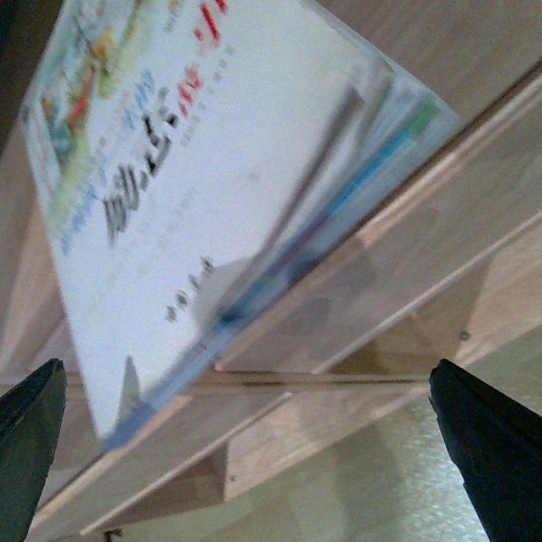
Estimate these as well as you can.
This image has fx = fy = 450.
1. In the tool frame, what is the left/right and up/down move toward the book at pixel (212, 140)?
Left by 7 millimetres, up by 41 millimetres
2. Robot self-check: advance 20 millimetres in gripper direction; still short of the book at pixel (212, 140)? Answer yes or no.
Yes
